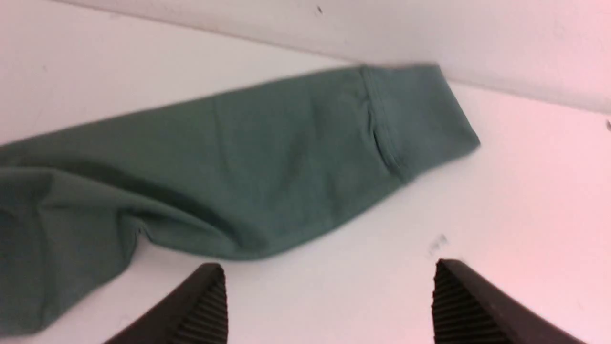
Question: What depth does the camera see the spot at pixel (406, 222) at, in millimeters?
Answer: Approximately 276 mm.

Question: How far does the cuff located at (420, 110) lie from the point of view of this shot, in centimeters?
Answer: Approximately 31 cm.

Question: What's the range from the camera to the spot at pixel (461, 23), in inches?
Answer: Approximately 12 in.

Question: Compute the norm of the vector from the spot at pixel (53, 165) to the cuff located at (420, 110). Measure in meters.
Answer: Approximately 0.27 m.

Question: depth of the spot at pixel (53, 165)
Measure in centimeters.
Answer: Approximately 32 cm.

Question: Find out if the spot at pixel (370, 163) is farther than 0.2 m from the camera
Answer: Yes.

